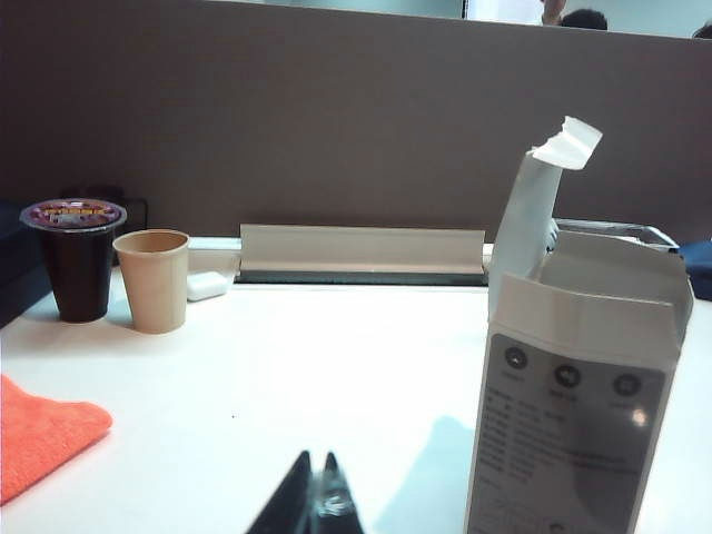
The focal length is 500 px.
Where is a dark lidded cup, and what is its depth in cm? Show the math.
Position in the image: (79, 257)
Edge pixels: (73, 198), (73, 323)
Size in the image = 323 - 198 = 125 px
Actual size: about 13.5 cm
Distance from the camera = focal length * actual size / size in the image = 500 * 13.5 / 125 = 54.0 cm
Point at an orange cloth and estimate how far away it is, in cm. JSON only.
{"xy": [43, 435], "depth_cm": 35.9}
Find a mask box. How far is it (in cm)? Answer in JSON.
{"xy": [577, 378], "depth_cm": 22.5}
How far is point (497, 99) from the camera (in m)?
0.73
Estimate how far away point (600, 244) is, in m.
0.32
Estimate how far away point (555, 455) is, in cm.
24.2
